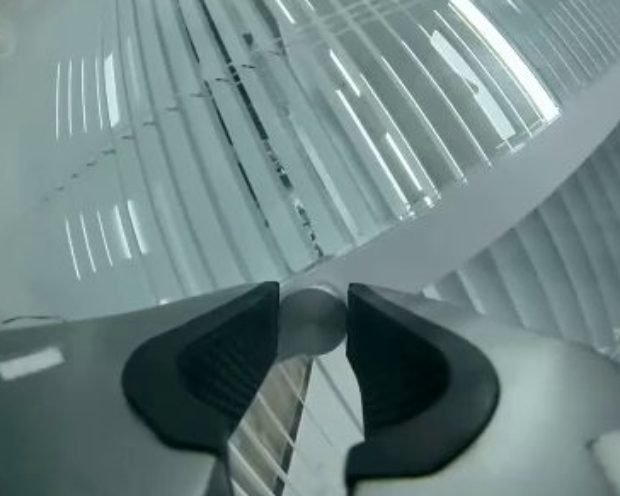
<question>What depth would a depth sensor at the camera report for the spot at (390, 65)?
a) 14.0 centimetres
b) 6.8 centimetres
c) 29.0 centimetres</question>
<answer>a</answer>
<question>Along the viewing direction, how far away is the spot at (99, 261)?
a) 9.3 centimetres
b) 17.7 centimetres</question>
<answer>b</answer>
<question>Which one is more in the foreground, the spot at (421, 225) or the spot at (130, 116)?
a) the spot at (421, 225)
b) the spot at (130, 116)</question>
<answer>a</answer>
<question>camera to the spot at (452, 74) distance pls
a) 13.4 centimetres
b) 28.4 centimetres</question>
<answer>a</answer>
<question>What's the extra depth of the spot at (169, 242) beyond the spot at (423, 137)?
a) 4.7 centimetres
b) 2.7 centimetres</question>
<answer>b</answer>
